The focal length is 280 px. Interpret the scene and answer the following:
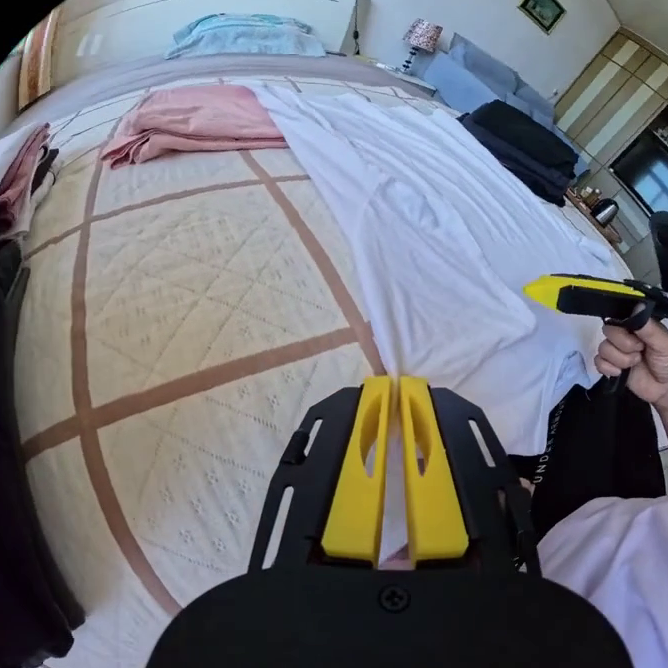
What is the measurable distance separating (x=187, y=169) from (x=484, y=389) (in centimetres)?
34.8

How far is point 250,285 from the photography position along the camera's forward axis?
181mm

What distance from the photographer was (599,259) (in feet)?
1.418

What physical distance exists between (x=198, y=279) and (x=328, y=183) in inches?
6.52

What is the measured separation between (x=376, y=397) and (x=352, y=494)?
0.045 meters

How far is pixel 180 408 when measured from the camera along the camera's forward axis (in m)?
0.133

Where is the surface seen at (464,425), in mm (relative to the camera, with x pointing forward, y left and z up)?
(84, -44, -30)

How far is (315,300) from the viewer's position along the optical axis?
0.186 meters

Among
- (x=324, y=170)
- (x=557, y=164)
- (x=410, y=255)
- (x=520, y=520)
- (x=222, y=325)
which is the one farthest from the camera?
(x=557, y=164)

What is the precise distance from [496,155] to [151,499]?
0.825m

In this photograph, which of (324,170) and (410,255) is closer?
(410,255)

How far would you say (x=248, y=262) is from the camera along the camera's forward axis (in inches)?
7.54

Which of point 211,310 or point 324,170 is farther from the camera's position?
point 324,170

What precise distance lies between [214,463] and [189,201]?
212 mm

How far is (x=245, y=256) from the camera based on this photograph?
19.4cm

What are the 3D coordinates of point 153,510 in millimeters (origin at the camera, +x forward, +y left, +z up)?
(105, 93, -79)

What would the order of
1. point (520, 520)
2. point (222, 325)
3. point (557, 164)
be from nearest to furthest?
point (520, 520)
point (222, 325)
point (557, 164)

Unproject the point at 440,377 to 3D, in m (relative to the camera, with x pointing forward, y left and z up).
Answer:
(0.187, -0.075, -0.030)

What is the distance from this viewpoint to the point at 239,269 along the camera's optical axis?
0.187 m

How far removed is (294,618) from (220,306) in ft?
0.532

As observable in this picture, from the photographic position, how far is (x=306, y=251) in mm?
208

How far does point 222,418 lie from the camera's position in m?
0.136

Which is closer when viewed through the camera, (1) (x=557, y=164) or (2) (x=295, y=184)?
(2) (x=295, y=184)
